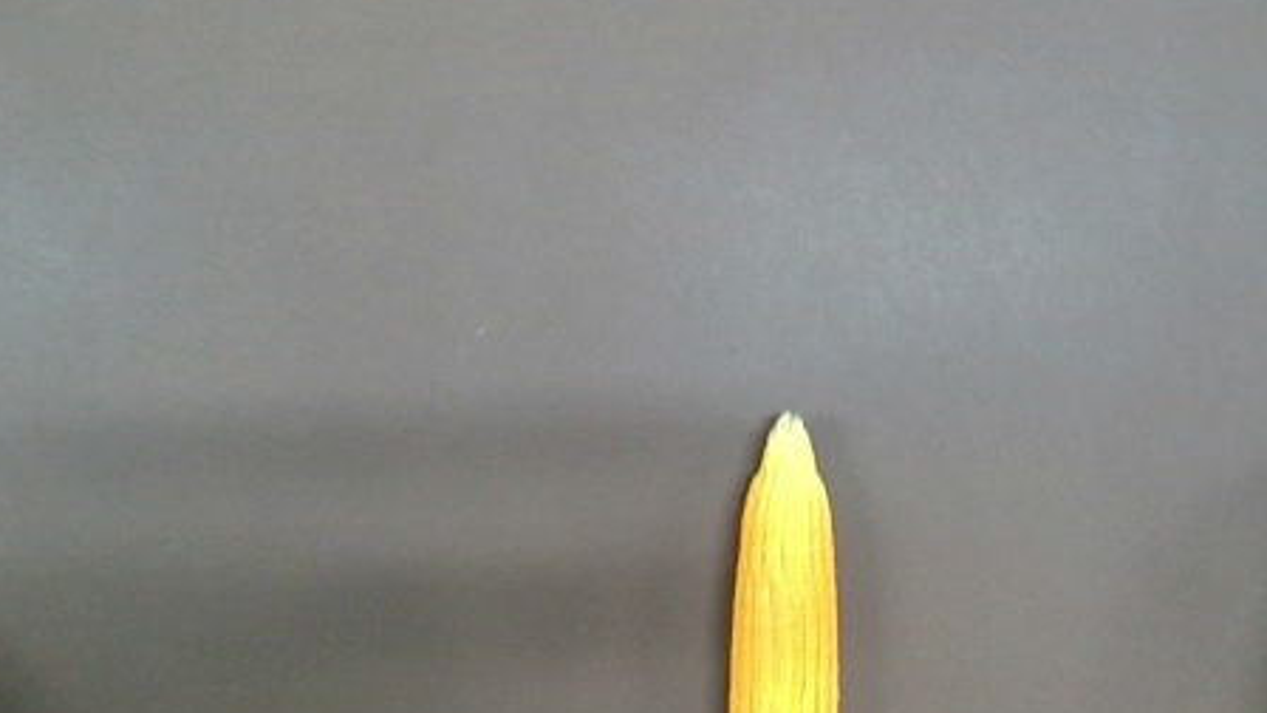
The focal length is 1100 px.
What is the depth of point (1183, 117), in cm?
50.7
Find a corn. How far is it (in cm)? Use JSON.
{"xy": [787, 654], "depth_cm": 48.6}
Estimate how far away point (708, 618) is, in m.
0.525
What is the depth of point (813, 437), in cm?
51.9
